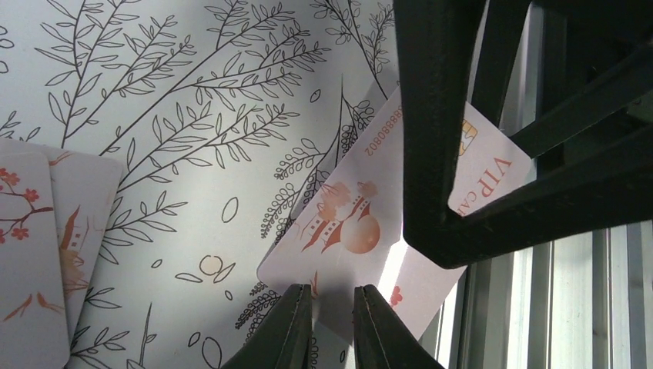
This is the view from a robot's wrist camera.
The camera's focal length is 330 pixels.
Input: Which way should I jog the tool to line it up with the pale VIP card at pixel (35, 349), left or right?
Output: left
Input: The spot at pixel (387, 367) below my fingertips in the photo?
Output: Yes
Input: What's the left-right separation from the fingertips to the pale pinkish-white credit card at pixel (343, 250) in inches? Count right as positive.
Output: 0.1
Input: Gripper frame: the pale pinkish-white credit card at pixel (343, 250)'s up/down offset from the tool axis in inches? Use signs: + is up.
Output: 0.4
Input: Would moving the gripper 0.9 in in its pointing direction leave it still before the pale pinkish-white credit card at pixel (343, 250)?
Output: No
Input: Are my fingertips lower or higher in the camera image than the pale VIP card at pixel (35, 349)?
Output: Higher
